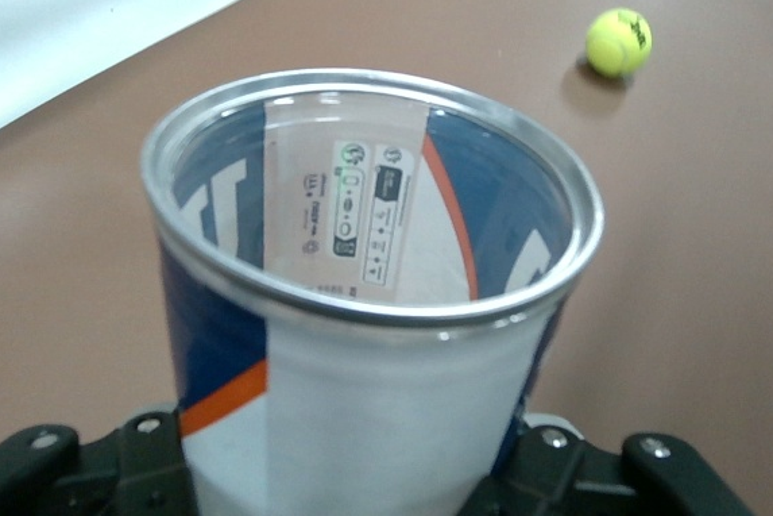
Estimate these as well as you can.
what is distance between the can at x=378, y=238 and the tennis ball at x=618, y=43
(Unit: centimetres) about 48.7 cm
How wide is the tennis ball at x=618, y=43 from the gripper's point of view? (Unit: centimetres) about 6.5 cm
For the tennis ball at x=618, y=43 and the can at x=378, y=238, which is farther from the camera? the tennis ball
